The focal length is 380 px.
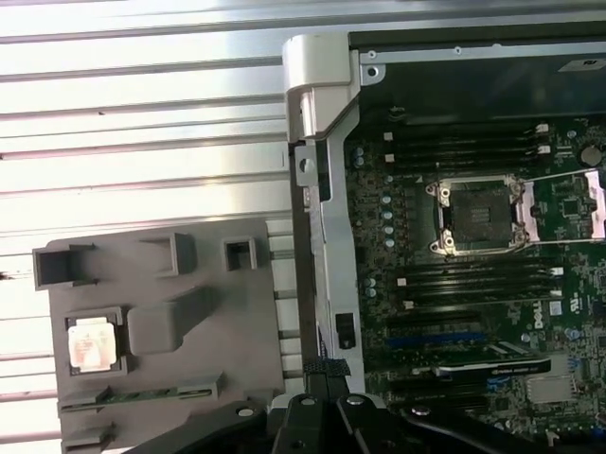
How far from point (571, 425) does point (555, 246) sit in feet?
0.567

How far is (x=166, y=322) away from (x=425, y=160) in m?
0.273

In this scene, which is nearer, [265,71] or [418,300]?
[418,300]

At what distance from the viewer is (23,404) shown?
0.364 metres

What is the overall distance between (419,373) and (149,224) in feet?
0.934

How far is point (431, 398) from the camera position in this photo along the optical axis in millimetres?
353

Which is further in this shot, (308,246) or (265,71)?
(265,71)

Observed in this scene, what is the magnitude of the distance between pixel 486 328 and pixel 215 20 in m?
0.411

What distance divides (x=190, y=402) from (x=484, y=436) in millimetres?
328

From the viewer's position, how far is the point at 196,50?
0.381 metres

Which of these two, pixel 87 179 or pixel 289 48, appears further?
pixel 87 179

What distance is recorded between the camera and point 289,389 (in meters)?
0.371

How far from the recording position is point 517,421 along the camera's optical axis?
356 mm

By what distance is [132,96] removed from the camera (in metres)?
0.378

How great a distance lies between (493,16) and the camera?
38.8 centimetres

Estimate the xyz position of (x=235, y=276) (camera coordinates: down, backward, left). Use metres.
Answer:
(0.044, -0.368, 0.066)

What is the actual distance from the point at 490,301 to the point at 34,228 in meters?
0.455

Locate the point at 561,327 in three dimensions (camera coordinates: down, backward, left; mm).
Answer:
(94, -360, -251)

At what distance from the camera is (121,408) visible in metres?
0.359

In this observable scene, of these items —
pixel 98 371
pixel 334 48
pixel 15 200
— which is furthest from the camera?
pixel 15 200

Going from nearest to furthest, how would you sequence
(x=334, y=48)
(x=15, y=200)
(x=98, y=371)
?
(x=334, y=48) → (x=98, y=371) → (x=15, y=200)

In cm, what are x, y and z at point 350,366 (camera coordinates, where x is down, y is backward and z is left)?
(7.3, -20.3, -2.6)

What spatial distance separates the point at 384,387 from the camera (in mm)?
354
